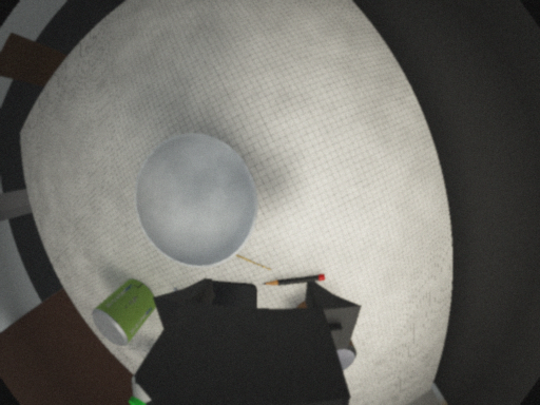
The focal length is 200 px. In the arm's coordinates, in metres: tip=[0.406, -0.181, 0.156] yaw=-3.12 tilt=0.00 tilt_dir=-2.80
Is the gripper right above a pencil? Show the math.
Pencil: at (296, 280)
Going straight down, the gripper lands at: (265, 234)
Error right in the image ~ 0.046 m
Error up in the image ~ -0.066 m
Image right, in the arm's axes = (cos(yaw), sin(yaw)) = (cos(-3.12), sin(-3.12)) = (-1.000, -0.022)
Image up, in the arm's axes = (-sin(yaw), cos(yaw)) = (0.022, -1.000)
Move = error right * image right + error up * image up = 0.046 * (-1.000, -0.022) + (-0.066) * (0.022, -1.000) = (-0.047, 0.065) m
New position = tip + move = (0.406, -0.181) + (-0.047, 0.065) = (0.359, -0.116) m
Distance to move = sqrt((-0.047)**2 + 0.065**2) = 0.080 m
Lined up (within 0.02 m)? 0.080 >= 0.02, so no
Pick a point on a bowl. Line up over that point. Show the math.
Bowl: at (196, 200)
Going straight down, the gripper lands at: (265, 234)
Error right in the image ~ -0.093 m
Error up in the image ~ 0.046 m
Image right, in the arm's axes = (cos(yaw), sin(yaw)) = (cos(-3.12), sin(-3.12)) = (-1.000, -0.022)
Image up, in the arm's axes = (-sin(yaw), cos(yaw)) = (0.022, -1.000)
Move = error right * image right + error up * image up = -0.093 * (-1.000, -0.022) + 0.046 * (0.022, -1.000) = (0.094, -0.044) m
New position = tip + move = (0.406, -0.181) + (0.094, -0.044) = (0.500, -0.225) m
Distance to move = sqrt(0.094**2 + (-0.044)**2) = 0.104 m
Lined up before the move (within 0.02 m)? 0.104 >= 0.02, so no
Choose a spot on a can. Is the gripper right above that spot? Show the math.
Can: at (123, 311)
Going straight down, the gripper lands at: (265, 234)
Error right in the image ~ -0.207 m
Error up in the image ~ -0.109 m
Image right, in the arm's axes = (cos(yaw), sin(yaw)) = (cos(-3.12), sin(-3.12)) = (-1.000, -0.022)
Image up, in the arm's axes = (-sin(yaw), cos(yaw)) = (0.022, -1.000)
Move = error right * image right + error up * image up = -0.207 * (-1.000, -0.022) + (-0.109) * (0.022, -1.000) = (0.205, 0.114) m
New position = tip + move = (0.406, -0.181) + (0.205, 0.114) = (0.611, -0.067) m
Distance to move = sqrt(0.205**2 + 0.114**2) = 0.235 m
Lined up (within 0.02 m)? 0.235 >= 0.02, so no
